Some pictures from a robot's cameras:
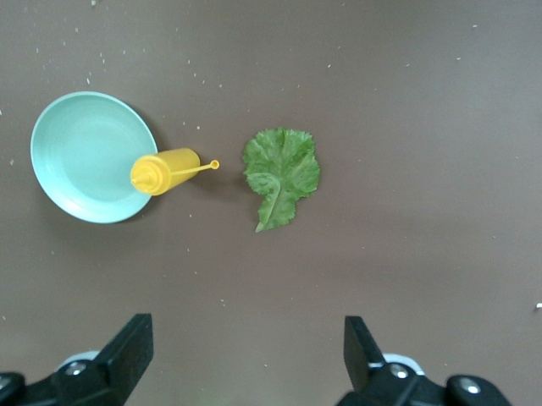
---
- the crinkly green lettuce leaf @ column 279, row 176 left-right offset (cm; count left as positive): -2.5
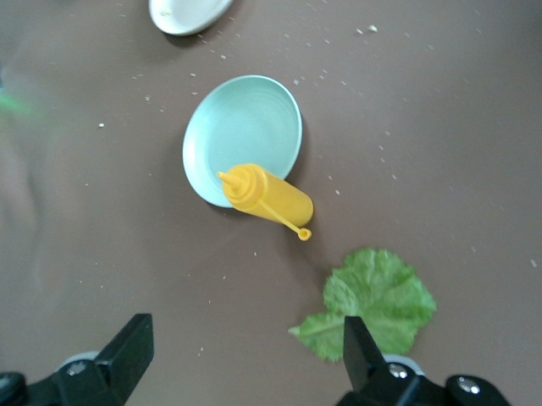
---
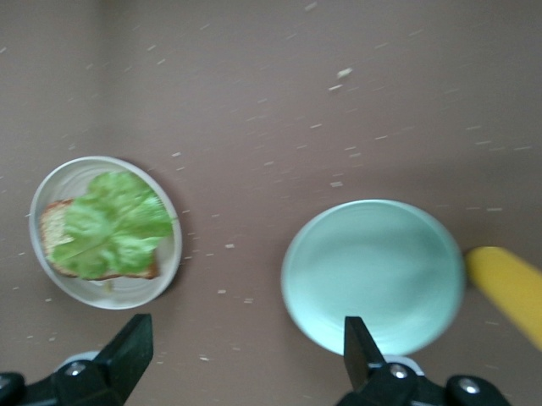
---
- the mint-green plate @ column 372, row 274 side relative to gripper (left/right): right
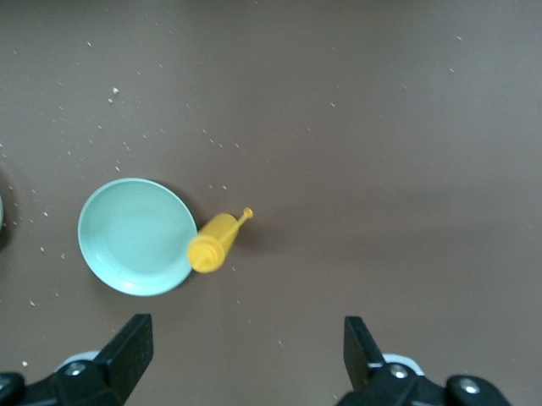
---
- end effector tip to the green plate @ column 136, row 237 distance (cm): 44.7
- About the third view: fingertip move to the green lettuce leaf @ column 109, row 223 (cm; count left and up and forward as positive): [+19.0, +0.8, +24.5]
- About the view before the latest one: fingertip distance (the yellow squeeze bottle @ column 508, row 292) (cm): 25.8
